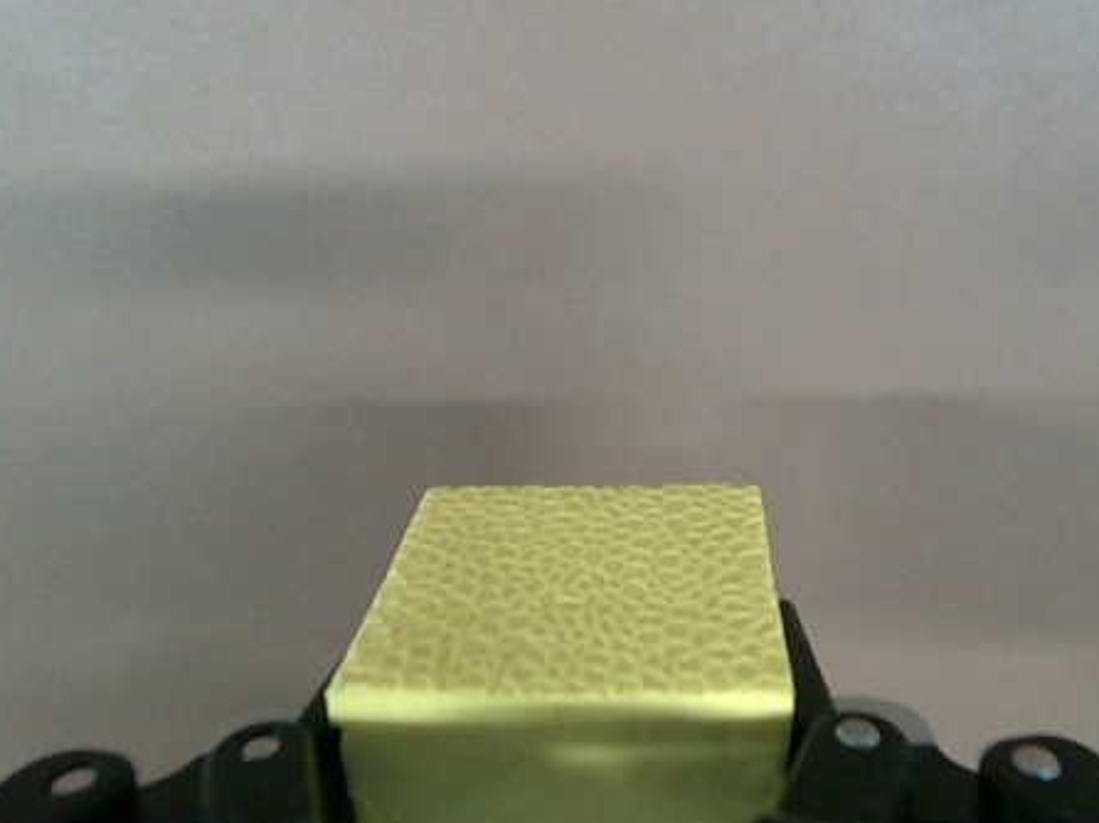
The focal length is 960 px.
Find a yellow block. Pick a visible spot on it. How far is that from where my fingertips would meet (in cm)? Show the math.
Where the fingertips would meet: at (585, 639), depth: about 16.4 cm
Yellow block: at (558, 696), depth: about 11.4 cm
Ahead = object depth - fingertip depth = 11.4 - 16.4 = -5.0 cm
Right of the fingertips: about 0.0 cm
Down from the fingertips: about -1.1 cm
Distance = sqrt(ahead^2 + right^2 + down^2) = sqrt((-5.0)^2 + 0.0^2 + (-1.1)^2) = 5.1 cm
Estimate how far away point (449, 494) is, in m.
0.165
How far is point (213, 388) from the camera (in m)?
0.278
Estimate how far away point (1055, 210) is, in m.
0.256
